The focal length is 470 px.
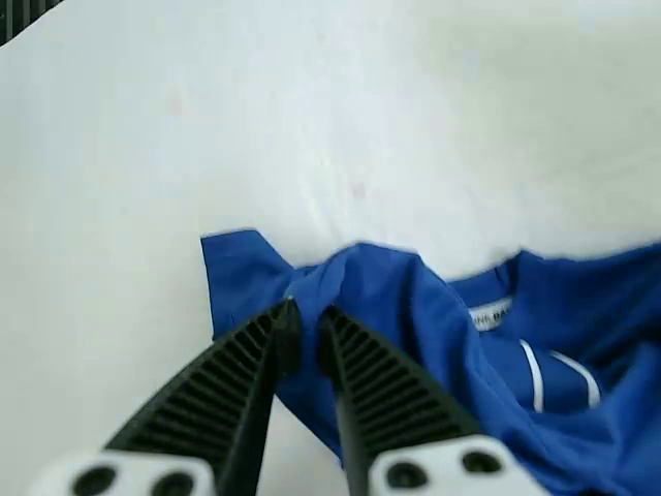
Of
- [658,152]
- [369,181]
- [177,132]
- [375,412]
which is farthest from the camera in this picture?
[177,132]

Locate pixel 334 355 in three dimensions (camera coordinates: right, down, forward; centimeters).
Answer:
(0.1, 2.6, 11.0)

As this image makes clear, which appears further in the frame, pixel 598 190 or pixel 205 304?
pixel 205 304

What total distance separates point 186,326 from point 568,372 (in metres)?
0.220

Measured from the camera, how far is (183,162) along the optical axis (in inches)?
12.81

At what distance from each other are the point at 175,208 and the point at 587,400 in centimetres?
26.4

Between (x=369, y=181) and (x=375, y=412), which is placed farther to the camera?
(x=369, y=181)

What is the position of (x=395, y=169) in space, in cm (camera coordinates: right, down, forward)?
(3.6, -4.3, 25.8)

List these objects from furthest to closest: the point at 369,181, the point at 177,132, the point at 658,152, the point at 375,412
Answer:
the point at 177,132, the point at 369,181, the point at 658,152, the point at 375,412

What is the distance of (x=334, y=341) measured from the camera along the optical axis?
11.4cm

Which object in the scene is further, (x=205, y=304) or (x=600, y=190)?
(x=205, y=304)

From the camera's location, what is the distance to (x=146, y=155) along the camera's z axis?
342 millimetres

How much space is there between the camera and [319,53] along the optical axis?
11.52 inches

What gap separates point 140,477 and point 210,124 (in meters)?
0.282

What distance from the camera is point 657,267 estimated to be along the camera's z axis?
0.609 feet

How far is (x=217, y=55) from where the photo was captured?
32.9cm

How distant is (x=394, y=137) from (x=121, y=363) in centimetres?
23.4

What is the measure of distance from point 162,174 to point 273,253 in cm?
11.8

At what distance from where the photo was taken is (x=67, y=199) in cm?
37.1

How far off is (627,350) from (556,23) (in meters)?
0.161

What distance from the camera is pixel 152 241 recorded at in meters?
0.325

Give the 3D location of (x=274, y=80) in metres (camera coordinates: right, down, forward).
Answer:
(-0.036, -0.109, 0.304)

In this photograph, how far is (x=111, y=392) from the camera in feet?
1.047
